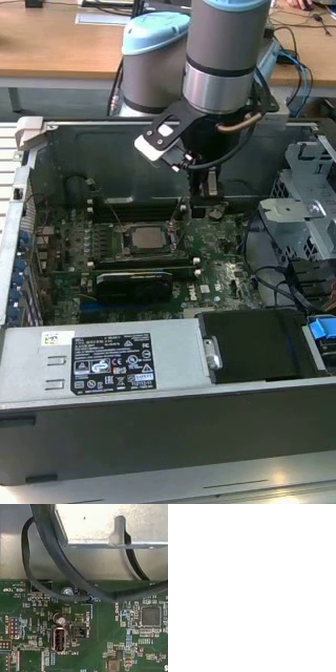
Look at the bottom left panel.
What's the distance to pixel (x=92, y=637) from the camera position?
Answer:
21 cm
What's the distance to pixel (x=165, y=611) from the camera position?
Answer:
22 cm
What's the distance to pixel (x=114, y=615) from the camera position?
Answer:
21 cm
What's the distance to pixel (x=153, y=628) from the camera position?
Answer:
22 cm
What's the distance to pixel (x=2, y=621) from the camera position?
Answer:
20 cm
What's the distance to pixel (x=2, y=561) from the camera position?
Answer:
22 cm
